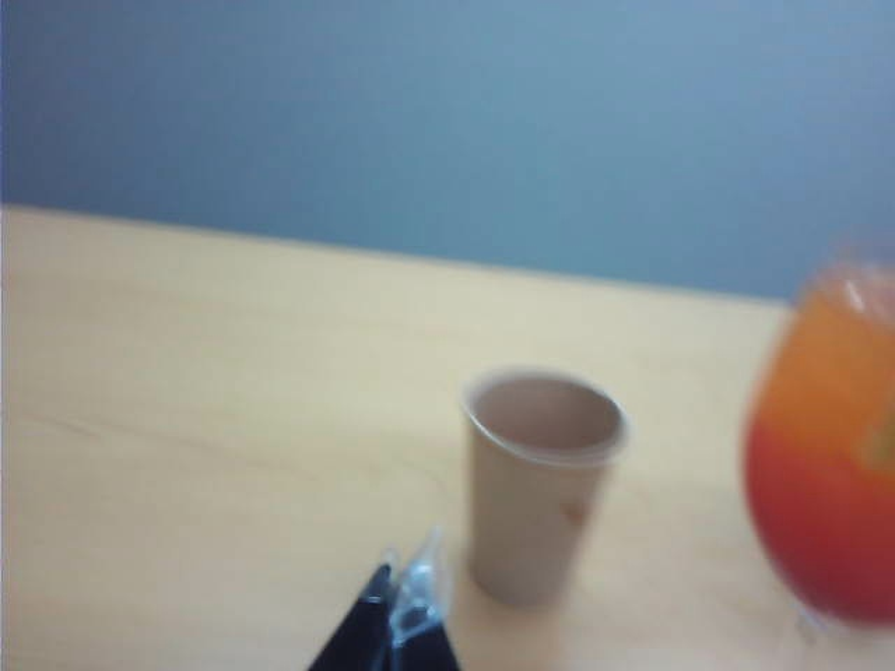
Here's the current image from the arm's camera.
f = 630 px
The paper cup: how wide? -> 2.3 in
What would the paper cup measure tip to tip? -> 4.3 in
